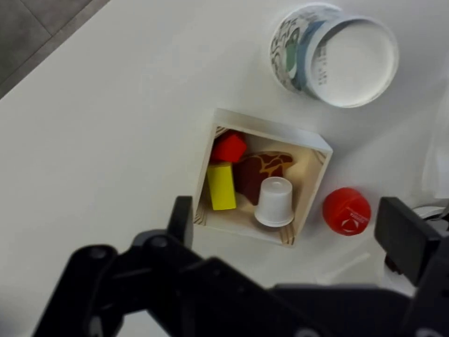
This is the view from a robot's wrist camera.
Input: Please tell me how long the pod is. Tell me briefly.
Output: Probably 62mm.
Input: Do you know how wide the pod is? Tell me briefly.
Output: Roughly 40mm.
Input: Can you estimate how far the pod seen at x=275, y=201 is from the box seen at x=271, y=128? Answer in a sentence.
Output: It comes to 86mm.
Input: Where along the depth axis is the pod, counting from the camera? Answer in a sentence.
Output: The depth is 404mm.
